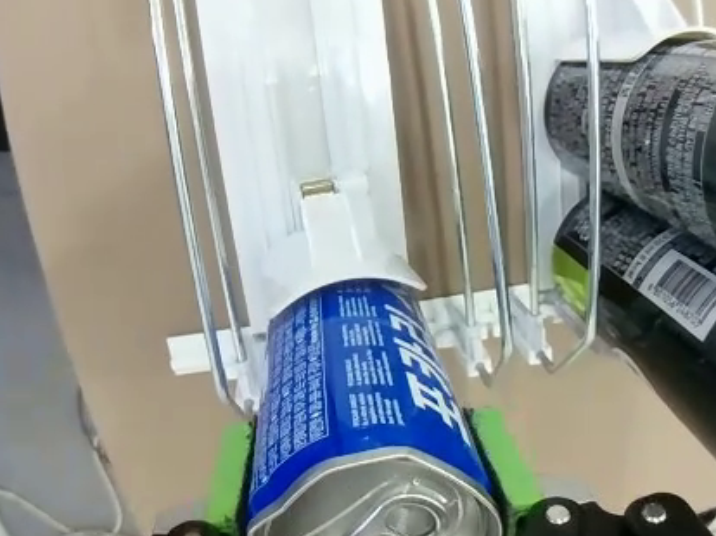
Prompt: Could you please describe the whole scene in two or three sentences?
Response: A gripper with green fingers is holding a blue can with white lettering against a white rack with metal wire rails. Two dark cylindrical containers lie in another section of the rack on the right. The rack is set against a plain tan surface.

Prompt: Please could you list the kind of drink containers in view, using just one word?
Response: Cans

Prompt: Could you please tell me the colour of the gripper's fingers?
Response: Bright green

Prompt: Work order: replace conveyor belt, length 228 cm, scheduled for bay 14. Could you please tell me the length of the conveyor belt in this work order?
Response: 228 cm

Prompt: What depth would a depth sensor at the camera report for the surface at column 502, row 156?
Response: Approximately 23.6 cm.

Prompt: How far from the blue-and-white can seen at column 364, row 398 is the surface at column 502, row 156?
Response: Approximately 14.2 cm.

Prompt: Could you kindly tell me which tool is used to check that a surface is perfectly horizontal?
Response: A spirit level

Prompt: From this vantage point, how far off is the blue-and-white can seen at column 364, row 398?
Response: Approximately 12.5 cm.

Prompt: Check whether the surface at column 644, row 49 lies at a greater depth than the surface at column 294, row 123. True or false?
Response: False.

